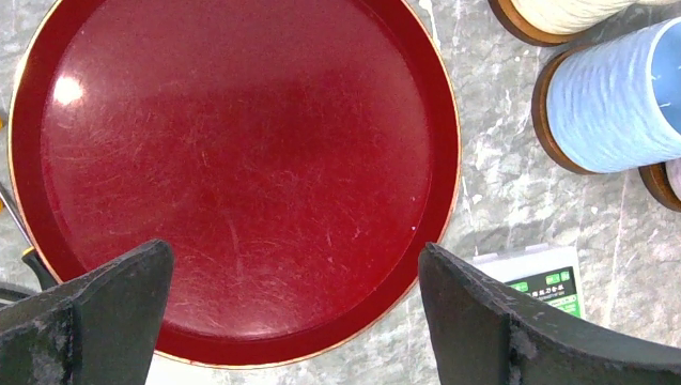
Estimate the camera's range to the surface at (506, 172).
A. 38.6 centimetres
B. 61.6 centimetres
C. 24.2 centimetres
A.
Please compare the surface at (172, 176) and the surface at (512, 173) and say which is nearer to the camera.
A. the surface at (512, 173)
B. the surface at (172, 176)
B.
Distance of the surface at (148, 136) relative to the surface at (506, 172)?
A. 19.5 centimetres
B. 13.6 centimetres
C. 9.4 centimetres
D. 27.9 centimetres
D.
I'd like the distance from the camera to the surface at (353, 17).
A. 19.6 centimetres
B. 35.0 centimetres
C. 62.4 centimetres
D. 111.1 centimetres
B.
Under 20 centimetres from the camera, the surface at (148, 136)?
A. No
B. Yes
A.
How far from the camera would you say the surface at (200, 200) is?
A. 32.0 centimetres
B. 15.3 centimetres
A.
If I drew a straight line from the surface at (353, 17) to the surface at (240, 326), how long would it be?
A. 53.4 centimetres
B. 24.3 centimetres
B.
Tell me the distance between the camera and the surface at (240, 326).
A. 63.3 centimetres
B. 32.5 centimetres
B.
